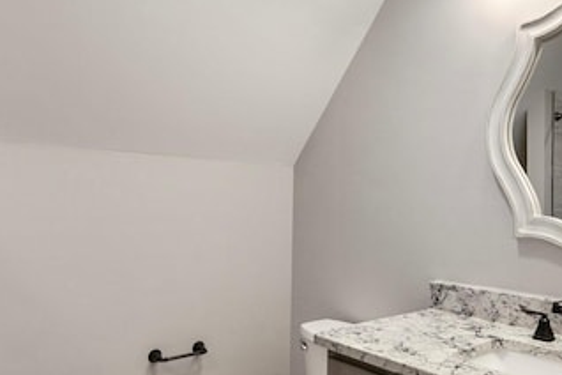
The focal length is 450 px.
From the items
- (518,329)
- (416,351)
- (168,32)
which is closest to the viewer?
(416,351)

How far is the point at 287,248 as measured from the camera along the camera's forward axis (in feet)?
8.26

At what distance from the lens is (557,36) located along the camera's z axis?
1.33 m

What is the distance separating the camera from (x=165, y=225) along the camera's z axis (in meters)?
2.20

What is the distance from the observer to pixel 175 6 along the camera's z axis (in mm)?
1790

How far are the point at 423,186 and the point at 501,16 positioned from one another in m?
0.65

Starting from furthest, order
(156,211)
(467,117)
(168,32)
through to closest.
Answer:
(156,211), (168,32), (467,117)

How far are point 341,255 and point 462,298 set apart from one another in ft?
2.38

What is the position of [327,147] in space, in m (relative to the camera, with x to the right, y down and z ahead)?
(0.26, -0.19, 2.28)

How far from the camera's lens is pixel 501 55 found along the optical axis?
1467 mm

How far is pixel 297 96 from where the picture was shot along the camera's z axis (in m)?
2.22

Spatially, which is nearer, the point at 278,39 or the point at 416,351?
the point at 416,351

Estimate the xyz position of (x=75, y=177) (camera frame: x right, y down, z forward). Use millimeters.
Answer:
(-815, -25, 2041)

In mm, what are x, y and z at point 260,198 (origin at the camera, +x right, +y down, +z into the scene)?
(-81, 72, 2460)

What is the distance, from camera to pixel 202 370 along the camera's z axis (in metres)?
2.24

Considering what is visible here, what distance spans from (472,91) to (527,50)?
0.23 m

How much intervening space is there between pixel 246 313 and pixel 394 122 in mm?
1261

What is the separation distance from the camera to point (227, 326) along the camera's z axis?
232 cm

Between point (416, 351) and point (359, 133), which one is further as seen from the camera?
point (359, 133)

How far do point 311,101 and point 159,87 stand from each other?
0.70 m

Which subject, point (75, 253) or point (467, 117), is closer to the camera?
point (467, 117)

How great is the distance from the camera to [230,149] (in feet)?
7.65

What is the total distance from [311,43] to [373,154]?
56cm
